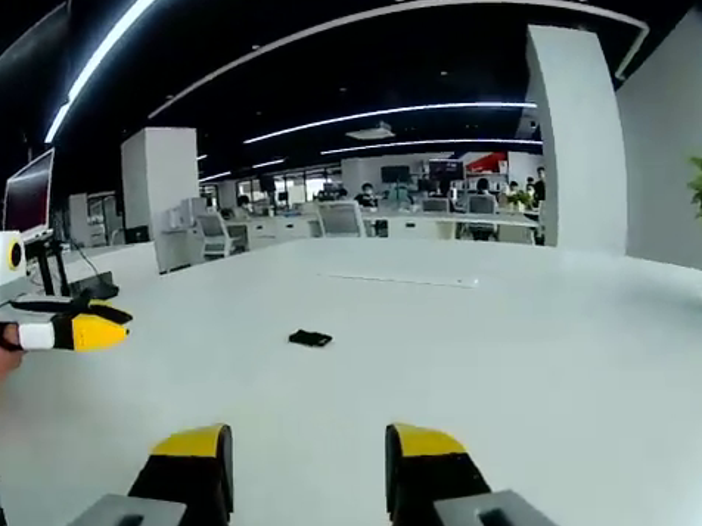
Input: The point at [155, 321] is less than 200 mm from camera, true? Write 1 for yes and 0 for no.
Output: 0
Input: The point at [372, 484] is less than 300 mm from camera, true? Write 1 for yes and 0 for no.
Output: 1
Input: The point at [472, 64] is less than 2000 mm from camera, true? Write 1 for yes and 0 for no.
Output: 0
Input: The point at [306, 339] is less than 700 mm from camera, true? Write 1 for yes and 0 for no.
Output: 1
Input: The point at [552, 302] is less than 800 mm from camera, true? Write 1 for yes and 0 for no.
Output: 1
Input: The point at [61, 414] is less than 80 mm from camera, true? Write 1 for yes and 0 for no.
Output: 0
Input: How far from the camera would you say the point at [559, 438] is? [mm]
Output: 145 mm, roughly.
